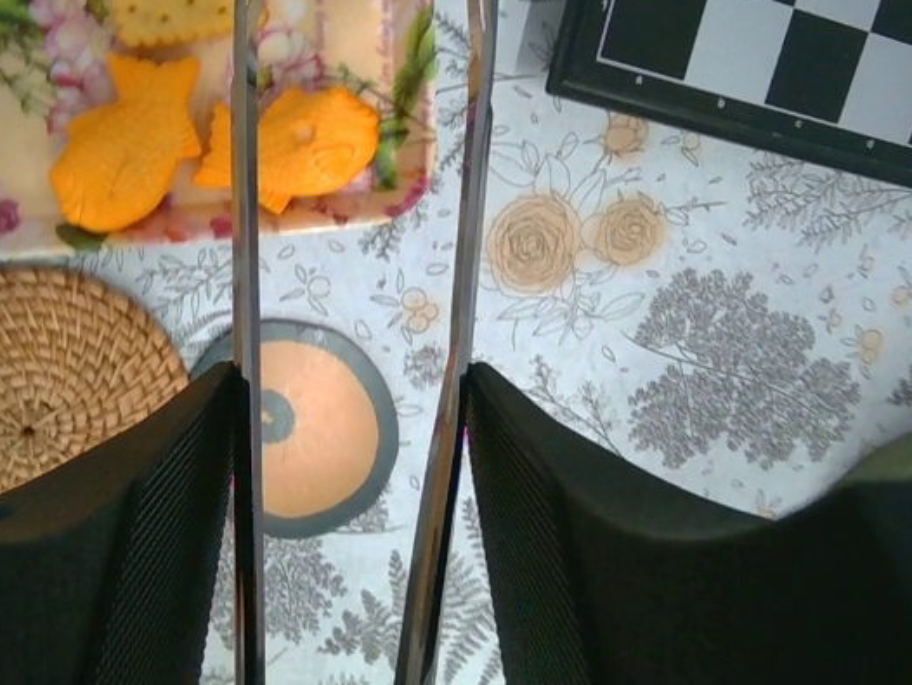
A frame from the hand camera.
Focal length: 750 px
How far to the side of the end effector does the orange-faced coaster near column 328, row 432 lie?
Left by 12 mm.
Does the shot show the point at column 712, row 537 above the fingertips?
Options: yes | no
no
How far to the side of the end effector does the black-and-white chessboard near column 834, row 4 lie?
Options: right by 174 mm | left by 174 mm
right by 174 mm
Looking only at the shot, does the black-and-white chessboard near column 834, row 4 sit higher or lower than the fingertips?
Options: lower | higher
higher
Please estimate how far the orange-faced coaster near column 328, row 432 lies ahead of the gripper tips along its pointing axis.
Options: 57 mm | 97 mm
57 mm
